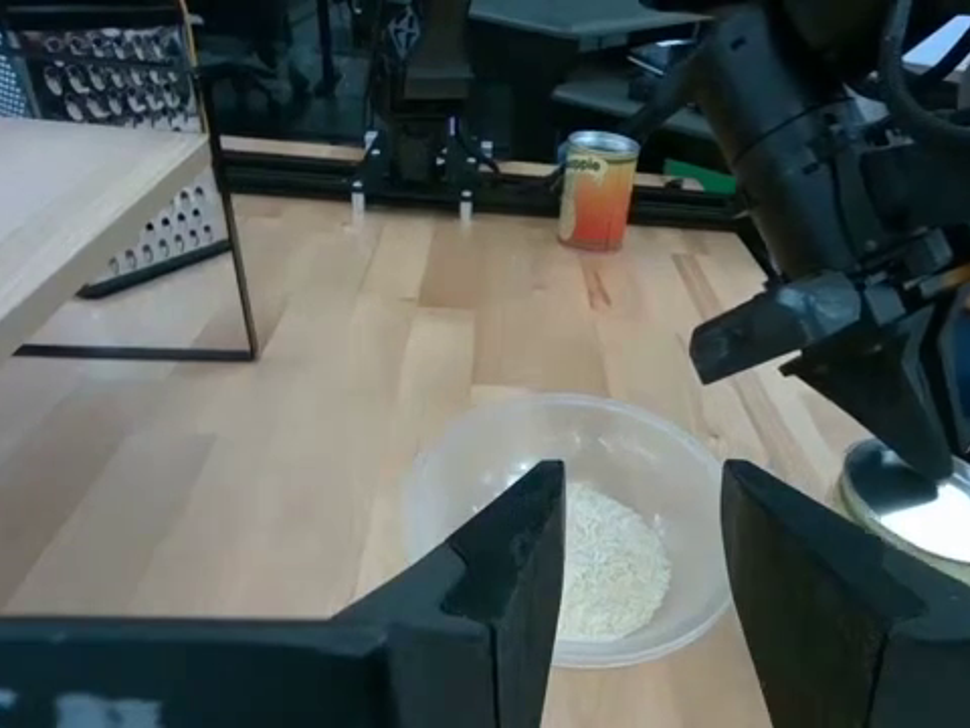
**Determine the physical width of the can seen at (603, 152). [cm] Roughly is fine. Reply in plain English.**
It measures about 6 cm.

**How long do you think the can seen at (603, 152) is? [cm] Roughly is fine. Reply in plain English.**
That's around 11 cm.

